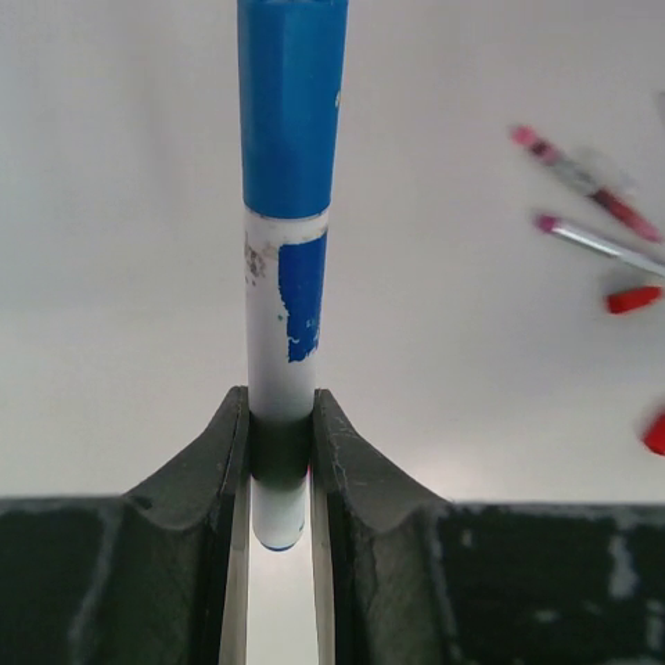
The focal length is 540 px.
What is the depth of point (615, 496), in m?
0.338
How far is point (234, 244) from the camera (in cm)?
29.1
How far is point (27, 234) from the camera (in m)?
0.271
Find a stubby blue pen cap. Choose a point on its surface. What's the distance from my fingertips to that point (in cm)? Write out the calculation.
Where the fingertips would meet: at (278, 400), depth: about 14.9 cm
Stubby blue pen cap: at (290, 38), depth: about 7.0 cm
Ahead = object depth - fingertip depth = 7.0 - 14.9 = -7.9 cm
Right of the fingertips: about 0.3 cm
Down from the fingertips: about -5.7 cm
Total distance = sqrt(ahead^2 + right^2 + down^2) = sqrt((-7.9)^2 + 0.3^2 + (-5.7)^2) = 9.7 cm
